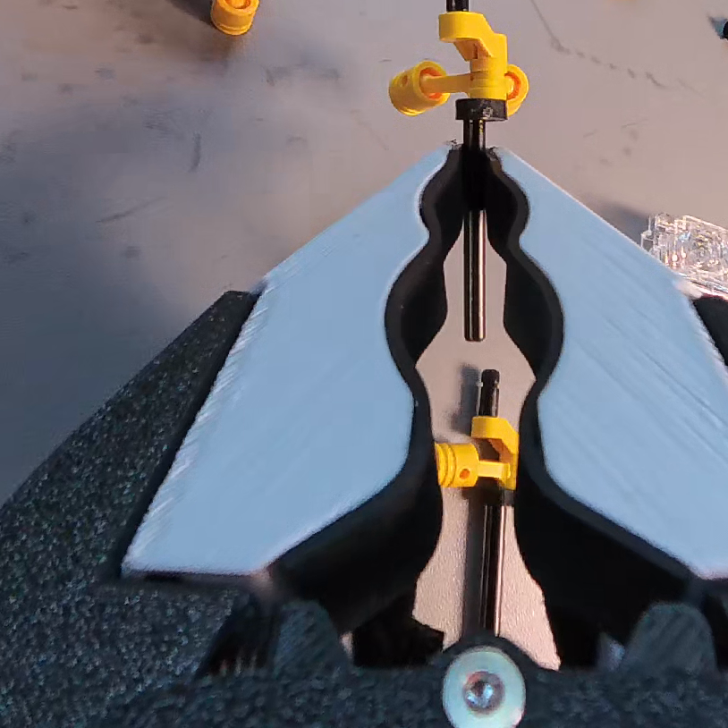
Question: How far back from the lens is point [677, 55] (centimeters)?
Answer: Around 21.4cm.

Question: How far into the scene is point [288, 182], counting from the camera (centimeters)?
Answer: Around 16.9cm.

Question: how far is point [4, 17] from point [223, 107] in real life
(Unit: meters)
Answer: Around 0.046m.

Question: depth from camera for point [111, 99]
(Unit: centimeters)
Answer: Around 15.9cm.

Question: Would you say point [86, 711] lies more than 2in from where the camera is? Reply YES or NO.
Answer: YES.

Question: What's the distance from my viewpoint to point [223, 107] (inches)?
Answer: Around 6.6in.

